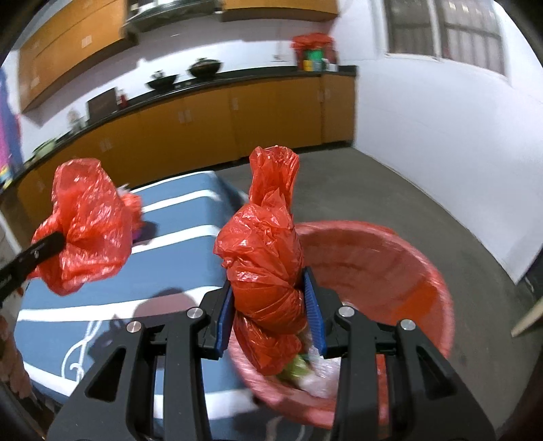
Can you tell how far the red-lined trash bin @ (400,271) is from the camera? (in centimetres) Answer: 26 centimetres
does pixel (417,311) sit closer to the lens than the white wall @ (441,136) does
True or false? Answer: true
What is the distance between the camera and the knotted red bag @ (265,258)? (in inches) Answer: 4 inches
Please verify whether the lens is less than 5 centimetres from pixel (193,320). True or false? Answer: false
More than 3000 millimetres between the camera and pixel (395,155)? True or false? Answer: false
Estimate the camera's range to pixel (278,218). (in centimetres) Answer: 11 centimetres
